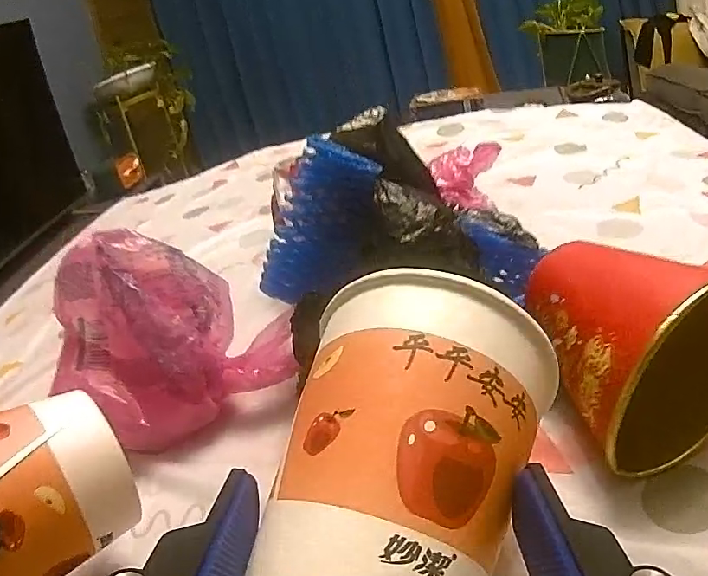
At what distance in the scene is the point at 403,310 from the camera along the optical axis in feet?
0.402

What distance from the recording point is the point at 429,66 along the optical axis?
3045mm

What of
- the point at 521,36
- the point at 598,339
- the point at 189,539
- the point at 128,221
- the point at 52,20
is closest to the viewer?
the point at 189,539

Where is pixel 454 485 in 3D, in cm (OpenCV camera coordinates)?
(2.0, 3.9, 9.9)

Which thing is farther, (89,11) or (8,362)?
(89,11)

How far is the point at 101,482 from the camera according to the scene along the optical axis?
0.143 metres

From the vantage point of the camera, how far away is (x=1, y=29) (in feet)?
4.861

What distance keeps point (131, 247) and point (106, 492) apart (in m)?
0.126

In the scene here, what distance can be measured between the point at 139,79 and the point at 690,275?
2.445 meters

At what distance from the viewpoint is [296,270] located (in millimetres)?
245

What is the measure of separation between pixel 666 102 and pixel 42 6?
2.853m

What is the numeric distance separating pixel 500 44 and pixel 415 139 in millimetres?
2784

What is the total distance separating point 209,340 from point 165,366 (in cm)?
2.4

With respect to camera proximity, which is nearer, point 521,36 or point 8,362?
point 8,362

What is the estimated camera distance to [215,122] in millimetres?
3320

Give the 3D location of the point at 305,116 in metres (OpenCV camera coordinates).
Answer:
(-0.309, -1.087, 3.264)

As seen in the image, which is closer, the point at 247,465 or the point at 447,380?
the point at 447,380

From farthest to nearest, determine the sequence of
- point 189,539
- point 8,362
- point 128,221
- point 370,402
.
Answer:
1. point 128,221
2. point 8,362
3. point 370,402
4. point 189,539

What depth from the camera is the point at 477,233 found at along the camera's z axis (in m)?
0.250

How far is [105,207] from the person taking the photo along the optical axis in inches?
76.18

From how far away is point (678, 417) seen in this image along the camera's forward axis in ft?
0.517

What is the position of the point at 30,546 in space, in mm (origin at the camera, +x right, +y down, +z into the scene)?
(-95, 70, 120)
